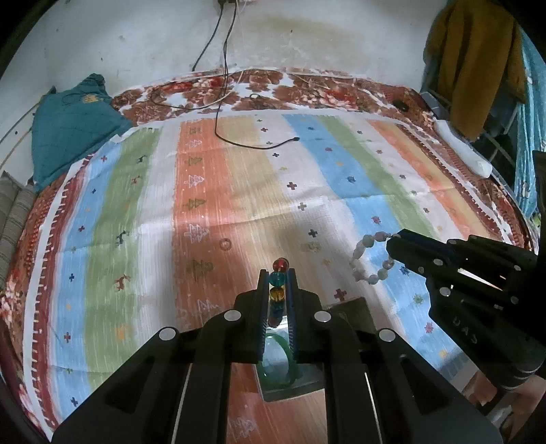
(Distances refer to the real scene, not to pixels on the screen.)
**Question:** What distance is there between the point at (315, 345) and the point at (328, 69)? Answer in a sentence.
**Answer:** In the real scene, the point at (315, 345) and the point at (328, 69) are separated by 44.3 in, point to point.

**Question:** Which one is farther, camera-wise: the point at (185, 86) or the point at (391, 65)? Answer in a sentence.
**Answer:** Of the point at (185, 86) and the point at (391, 65), the one with the larger depth is the point at (391, 65).

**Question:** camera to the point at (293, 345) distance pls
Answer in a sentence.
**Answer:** The point at (293, 345) sits 2.7 in from the camera.

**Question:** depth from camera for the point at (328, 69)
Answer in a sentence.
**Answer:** Measured from the camera, the point at (328, 69) is 31.8 in away.

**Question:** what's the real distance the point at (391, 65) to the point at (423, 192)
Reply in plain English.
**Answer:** Straight-line distance, the point at (391, 65) to the point at (423, 192): 35.5 in.

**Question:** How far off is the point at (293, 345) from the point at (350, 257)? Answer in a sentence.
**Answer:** The estimated distance from the point at (293, 345) to the point at (350, 257) is 11.1 in.

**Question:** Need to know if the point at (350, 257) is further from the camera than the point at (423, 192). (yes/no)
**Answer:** no

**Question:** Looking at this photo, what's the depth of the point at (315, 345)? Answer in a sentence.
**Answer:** Measured from the camera, the point at (315, 345) is 2.6 in away.

